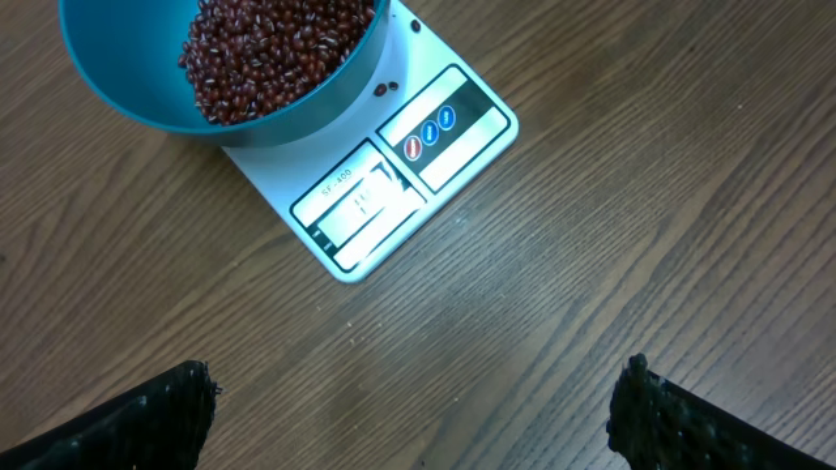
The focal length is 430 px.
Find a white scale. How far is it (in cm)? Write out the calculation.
Pixel: (358, 182)
Opposite edges: (286, 221), (464, 63)
Size in the image = sqrt((464 - 286)^2 + (221 - 63)^2) = 238 px
True size: about 15.0 cm
Distance from the camera = focal length * true size / size in the image = 430 * 15.0 / 238 = 27.1 cm
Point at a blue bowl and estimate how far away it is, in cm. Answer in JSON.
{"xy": [126, 34], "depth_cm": 23.3}
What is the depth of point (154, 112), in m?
0.219
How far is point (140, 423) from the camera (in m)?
0.071
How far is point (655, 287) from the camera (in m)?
0.257
